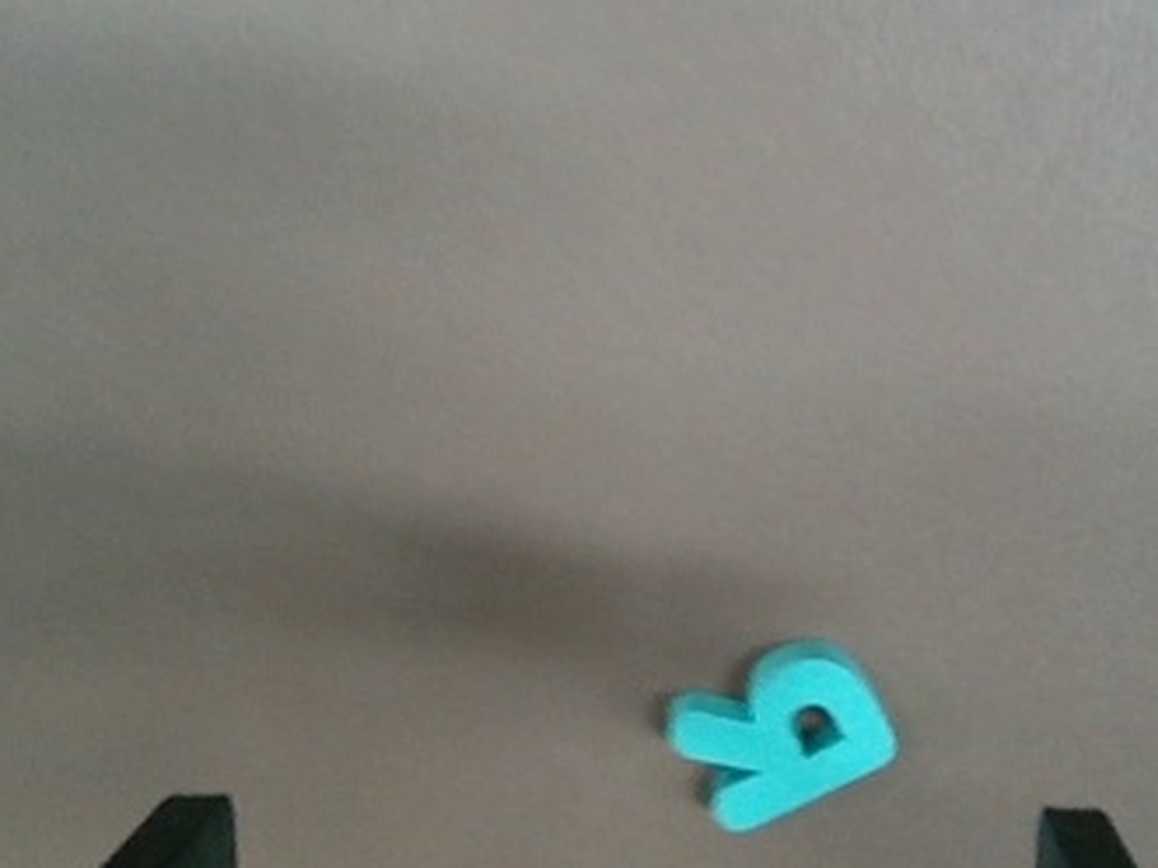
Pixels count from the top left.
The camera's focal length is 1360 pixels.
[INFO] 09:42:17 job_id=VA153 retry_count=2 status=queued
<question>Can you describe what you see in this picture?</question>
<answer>A teal letter R lies turned on its side on a plain greyish-brown surface, with the dark tips of my gripper showing at the bottom corners.</answer>
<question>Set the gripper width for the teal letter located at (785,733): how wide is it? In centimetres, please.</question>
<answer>Looks like 3.2 cm.</answer>
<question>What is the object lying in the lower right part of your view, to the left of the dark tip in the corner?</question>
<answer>It's a teal letter R.</answer>
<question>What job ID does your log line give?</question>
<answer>VA153</answer>
